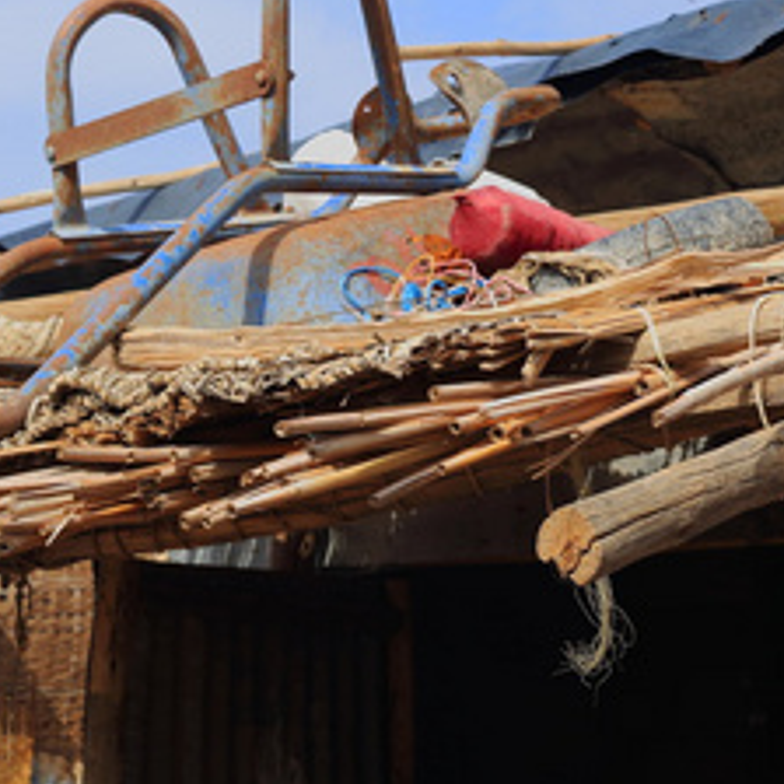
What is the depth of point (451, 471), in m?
3.885
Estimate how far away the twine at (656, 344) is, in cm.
372.1
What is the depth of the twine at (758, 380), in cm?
359.2
